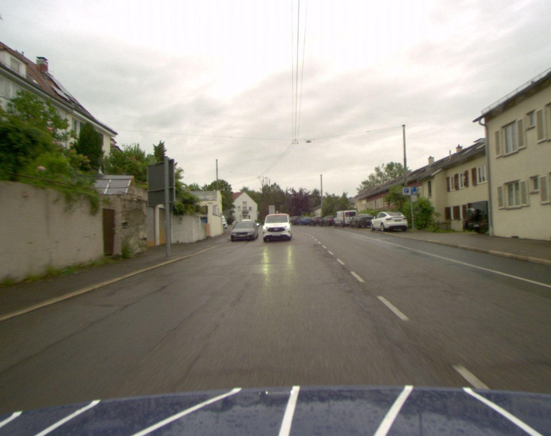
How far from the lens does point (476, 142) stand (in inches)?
1098

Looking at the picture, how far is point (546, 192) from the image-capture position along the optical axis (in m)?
13.2

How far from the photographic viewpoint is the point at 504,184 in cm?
1601

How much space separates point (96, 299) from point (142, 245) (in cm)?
862

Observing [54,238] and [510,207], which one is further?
[510,207]

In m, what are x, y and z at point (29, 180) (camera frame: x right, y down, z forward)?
(-7.09, -1.07, 10.24)

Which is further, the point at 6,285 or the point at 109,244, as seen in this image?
the point at 109,244

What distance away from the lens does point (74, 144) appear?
28726 millimetres

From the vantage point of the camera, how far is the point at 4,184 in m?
8.90

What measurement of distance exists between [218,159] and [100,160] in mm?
23579

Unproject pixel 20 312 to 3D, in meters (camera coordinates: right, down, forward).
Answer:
(-4.93, 1.84, 6.87)

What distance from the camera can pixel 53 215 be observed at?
415 inches

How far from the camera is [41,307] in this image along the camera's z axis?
714cm

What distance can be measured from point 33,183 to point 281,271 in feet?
25.6

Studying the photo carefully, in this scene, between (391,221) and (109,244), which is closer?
(109,244)

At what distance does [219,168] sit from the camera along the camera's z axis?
5160 cm

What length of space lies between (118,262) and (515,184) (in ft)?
59.5

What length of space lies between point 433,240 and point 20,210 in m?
18.1

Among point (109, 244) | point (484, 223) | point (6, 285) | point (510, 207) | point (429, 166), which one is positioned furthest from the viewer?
point (429, 166)

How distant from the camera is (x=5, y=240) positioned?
884cm

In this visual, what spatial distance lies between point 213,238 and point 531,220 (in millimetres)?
22141

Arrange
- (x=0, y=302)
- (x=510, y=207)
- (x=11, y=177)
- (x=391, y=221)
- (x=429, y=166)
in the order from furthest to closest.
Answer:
(x=429, y=166) → (x=391, y=221) → (x=510, y=207) → (x=11, y=177) → (x=0, y=302)

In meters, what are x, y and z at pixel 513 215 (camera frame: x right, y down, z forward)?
(11.54, -0.10, 15.35)
